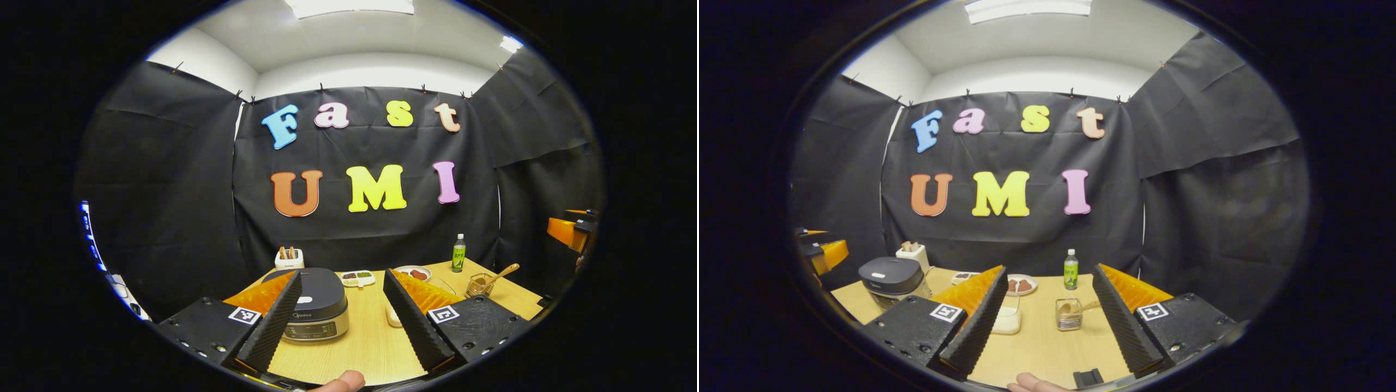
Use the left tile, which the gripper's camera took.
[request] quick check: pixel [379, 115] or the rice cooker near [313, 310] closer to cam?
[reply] That would be the rice cooker near [313, 310].
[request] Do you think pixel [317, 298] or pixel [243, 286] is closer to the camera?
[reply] Pixel [317, 298].
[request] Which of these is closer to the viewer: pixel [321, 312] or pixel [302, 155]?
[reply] Pixel [321, 312] sits closer.
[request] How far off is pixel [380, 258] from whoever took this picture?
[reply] About 97.2 cm from the camera.
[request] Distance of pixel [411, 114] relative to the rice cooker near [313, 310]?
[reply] Looks like 127.8 cm.
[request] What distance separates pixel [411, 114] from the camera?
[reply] 101.3 cm from the camera.
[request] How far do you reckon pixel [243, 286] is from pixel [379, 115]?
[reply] Around 156.3 cm, point to point.
